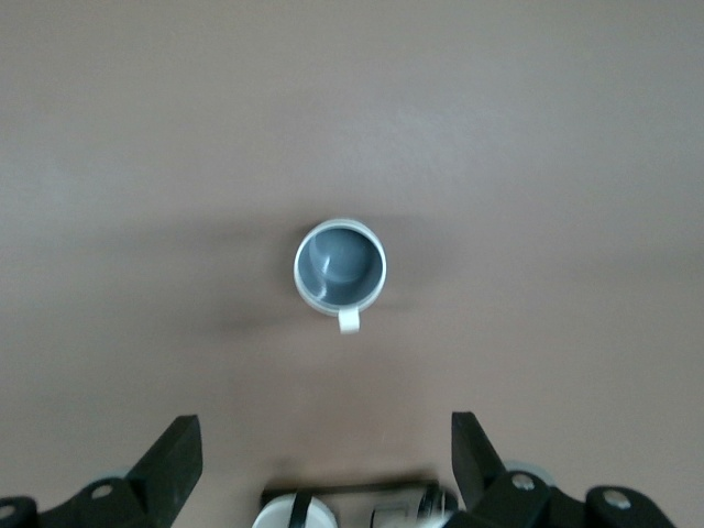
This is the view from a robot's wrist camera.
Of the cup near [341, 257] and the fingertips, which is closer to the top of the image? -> the cup near [341, 257]
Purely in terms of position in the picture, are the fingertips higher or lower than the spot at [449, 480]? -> higher
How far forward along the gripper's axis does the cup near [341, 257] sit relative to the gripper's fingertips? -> 30.8 cm
